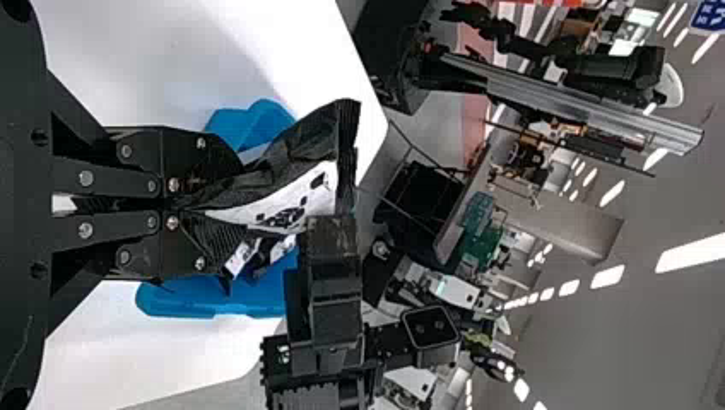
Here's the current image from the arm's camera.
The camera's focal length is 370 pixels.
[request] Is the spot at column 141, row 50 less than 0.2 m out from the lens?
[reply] no
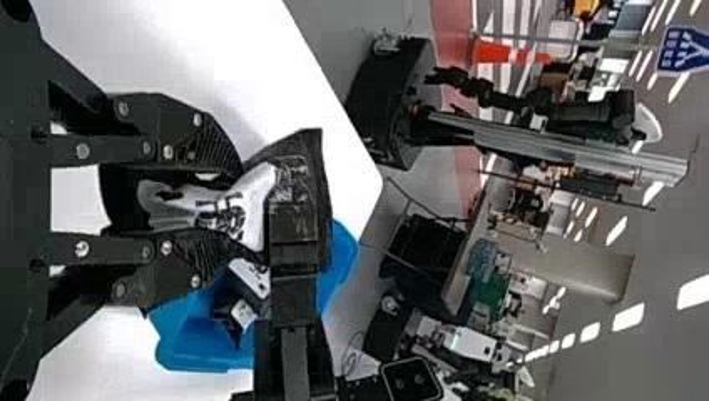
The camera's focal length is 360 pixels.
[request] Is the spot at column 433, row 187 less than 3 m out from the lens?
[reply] no
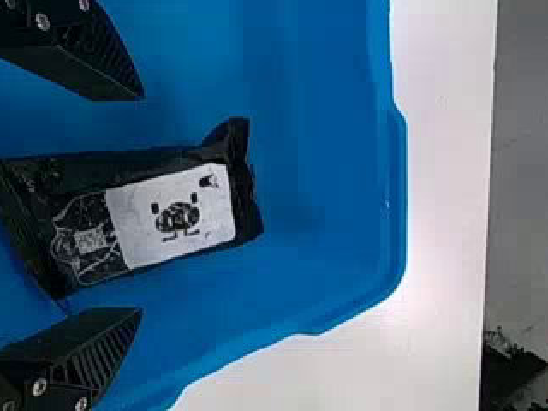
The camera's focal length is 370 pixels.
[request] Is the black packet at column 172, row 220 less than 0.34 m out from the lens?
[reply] yes
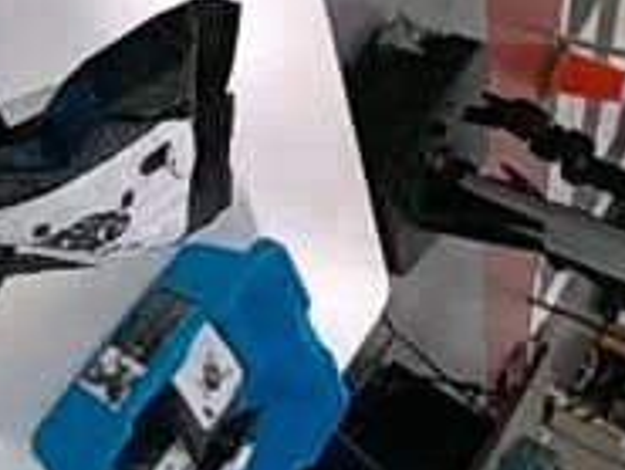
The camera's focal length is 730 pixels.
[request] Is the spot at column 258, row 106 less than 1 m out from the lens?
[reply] yes
